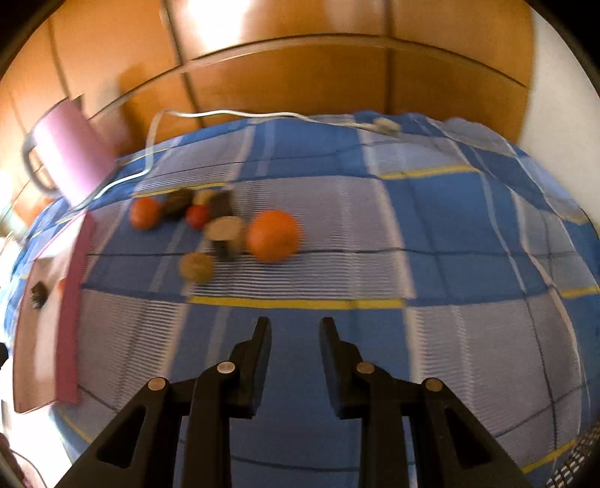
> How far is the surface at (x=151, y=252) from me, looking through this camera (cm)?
~20.6 centimetres
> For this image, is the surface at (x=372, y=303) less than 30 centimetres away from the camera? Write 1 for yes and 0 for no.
1
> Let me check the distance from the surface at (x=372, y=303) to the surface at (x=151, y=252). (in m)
~0.213 metres
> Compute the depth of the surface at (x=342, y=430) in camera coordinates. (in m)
~0.103 metres
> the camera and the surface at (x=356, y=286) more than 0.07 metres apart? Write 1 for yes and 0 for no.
1
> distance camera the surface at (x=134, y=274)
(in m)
~0.191 metres
